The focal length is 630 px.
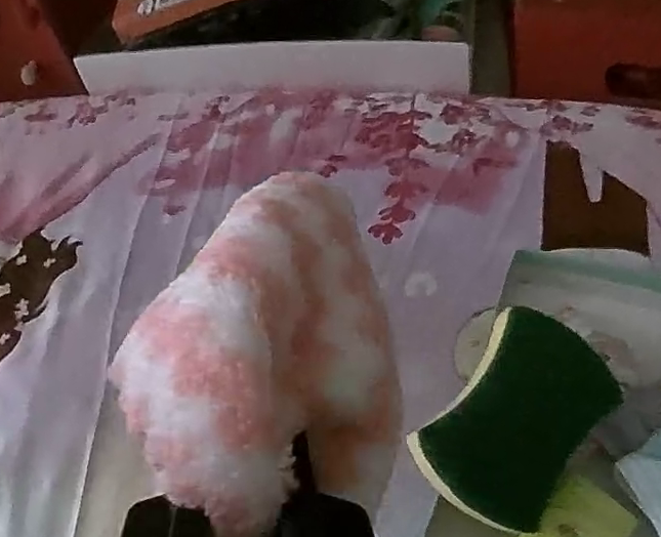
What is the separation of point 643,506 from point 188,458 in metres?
0.263

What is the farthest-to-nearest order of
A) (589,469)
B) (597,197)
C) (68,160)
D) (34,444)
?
(68,160) → (597,197) → (34,444) → (589,469)

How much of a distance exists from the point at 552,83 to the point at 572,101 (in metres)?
0.053

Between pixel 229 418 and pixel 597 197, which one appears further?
pixel 597 197

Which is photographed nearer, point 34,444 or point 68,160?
point 34,444

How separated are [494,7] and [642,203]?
352 mm

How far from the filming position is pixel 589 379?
289 mm

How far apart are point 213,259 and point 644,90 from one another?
1.838 feet

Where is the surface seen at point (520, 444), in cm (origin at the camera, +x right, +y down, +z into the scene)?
(8.9, 7.9, 27.4)

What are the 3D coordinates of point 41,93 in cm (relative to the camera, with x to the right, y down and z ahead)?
(-33.5, -21.0, 66.8)

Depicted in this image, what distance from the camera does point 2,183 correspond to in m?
0.536

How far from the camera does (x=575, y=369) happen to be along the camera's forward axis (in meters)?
0.288

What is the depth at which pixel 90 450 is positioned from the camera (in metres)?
0.353

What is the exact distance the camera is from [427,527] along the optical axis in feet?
0.996

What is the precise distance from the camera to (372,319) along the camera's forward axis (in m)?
0.121

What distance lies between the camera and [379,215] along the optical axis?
1.472 feet

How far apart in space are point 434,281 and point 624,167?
0.615 ft

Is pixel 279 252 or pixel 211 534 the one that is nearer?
pixel 211 534

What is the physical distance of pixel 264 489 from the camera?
3.59 inches

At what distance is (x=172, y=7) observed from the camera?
542 mm

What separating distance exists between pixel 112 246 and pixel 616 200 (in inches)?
14.95

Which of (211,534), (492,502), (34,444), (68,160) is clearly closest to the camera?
(211,534)

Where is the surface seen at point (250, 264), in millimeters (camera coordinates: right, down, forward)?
(-14, -1, 110)
